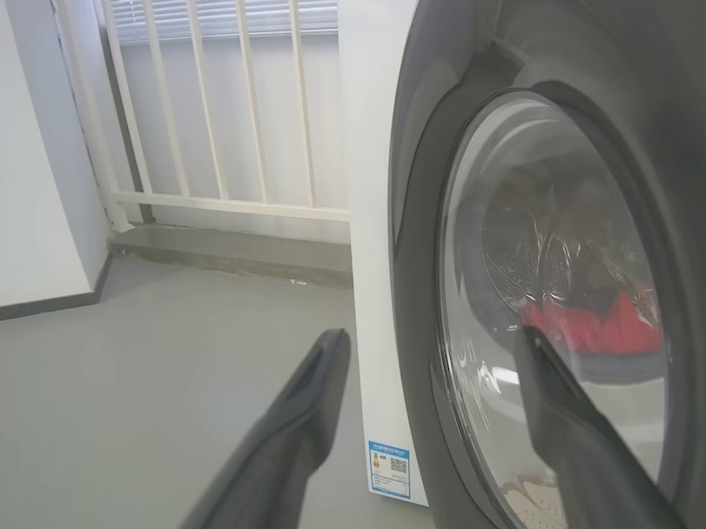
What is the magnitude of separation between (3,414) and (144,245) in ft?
2.476

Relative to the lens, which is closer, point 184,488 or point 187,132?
point 184,488

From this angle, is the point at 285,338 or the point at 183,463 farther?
the point at 285,338

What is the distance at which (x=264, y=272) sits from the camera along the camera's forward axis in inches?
58.24

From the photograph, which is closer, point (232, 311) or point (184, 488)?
point (184, 488)

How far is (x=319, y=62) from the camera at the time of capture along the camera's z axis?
45.46 inches

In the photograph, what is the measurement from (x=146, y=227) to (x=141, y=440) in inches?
41.05

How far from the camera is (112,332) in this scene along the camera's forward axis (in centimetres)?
125.2

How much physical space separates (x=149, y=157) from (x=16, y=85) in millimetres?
413

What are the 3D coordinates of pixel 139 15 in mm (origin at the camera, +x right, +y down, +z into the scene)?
(-587, -693, 1273)

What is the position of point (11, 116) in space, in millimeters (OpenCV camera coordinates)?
(-838, -367, 1169)

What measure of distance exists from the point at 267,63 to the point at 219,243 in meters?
0.645

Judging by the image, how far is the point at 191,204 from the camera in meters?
1.542

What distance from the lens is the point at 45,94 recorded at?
1.222m

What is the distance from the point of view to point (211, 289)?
4.711 feet

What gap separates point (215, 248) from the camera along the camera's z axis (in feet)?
5.102

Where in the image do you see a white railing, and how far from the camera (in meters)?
[205,97], 1.325 meters

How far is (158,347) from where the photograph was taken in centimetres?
116.2

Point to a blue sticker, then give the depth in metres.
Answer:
(390,470), 0.625 metres
